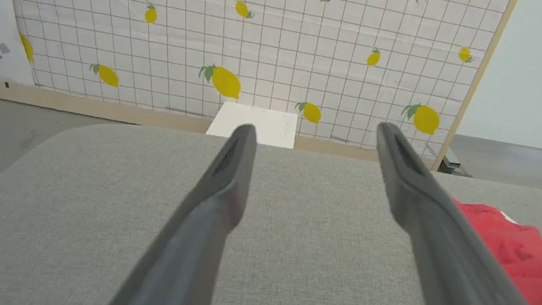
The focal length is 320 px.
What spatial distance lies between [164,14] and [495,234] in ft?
2.71

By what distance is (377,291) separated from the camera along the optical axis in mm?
261

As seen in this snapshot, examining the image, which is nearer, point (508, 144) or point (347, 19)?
point (347, 19)

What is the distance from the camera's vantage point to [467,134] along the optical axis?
43.12 inches

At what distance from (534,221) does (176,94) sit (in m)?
0.86

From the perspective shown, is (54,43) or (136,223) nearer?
(136,223)

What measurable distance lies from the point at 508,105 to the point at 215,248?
4.165 feet

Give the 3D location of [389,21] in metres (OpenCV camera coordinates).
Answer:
(0.296, -0.328, 0.733)

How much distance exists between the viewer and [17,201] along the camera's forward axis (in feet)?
1.04

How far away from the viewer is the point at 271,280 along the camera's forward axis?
262mm

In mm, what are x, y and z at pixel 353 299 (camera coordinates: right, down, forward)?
(64, 113, 254)

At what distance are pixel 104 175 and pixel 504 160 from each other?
130.0cm

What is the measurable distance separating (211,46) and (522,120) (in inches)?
43.09

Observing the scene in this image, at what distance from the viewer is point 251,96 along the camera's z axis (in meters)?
0.91

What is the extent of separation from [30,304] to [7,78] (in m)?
1.02

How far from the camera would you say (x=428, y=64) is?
782 millimetres

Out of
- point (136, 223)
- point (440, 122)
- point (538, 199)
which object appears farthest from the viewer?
point (440, 122)

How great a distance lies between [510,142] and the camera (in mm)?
1095

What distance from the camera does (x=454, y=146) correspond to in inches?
44.58

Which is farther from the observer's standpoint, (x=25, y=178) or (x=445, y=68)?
(x=445, y=68)

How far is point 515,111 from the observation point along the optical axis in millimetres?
1021

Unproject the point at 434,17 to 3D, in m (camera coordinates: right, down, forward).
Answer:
(0.405, -0.333, 0.711)

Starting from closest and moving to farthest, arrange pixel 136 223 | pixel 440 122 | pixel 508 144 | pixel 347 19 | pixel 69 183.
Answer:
1. pixel 136 223
2. pixel 69 183
3. pixel 347 19
4. pixel 440 122
5. pixel 508 144
